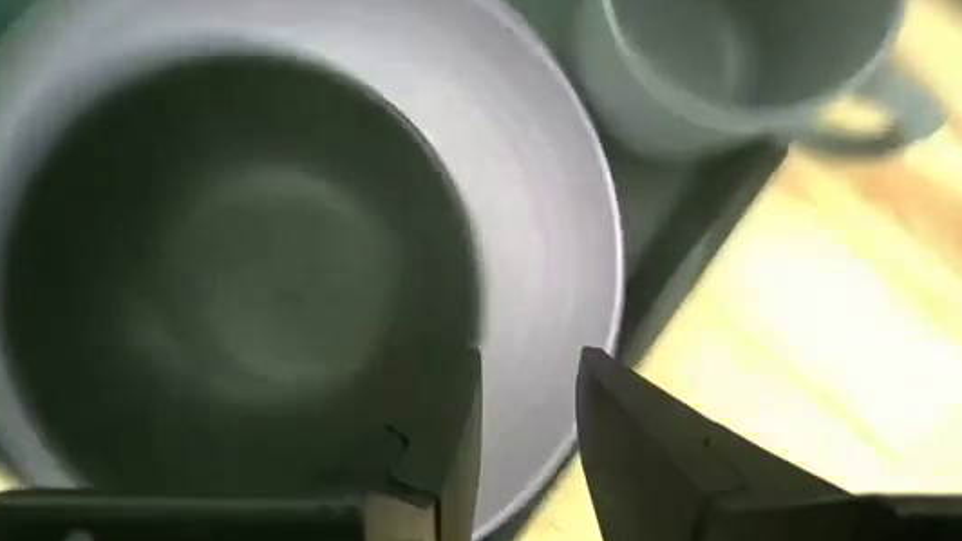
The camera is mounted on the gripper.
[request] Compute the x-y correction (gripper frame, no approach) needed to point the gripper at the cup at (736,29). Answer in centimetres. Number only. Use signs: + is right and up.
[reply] (10.1, 6.4)
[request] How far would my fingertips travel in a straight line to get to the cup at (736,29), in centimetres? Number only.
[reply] 21.0
